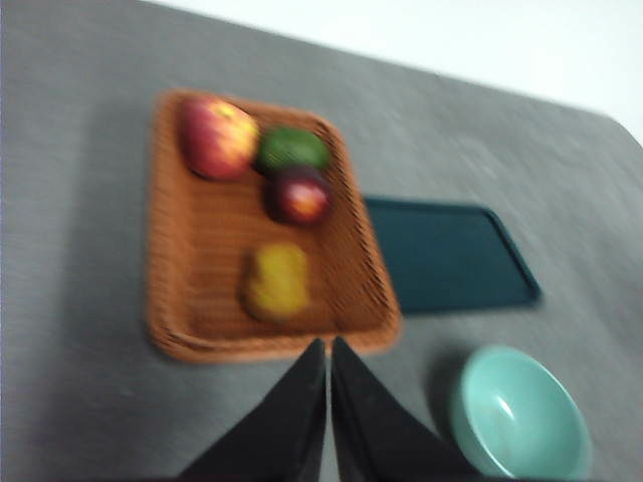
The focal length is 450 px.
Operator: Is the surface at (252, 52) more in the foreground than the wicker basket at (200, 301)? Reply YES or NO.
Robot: NO.
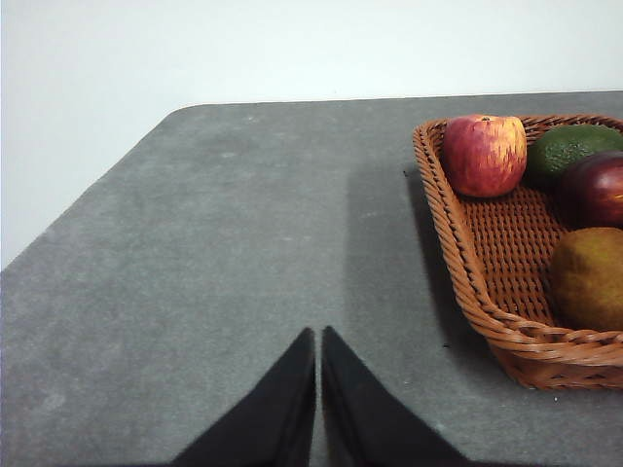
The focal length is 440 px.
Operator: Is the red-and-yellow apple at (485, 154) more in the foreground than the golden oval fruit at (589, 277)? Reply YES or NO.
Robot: NO.
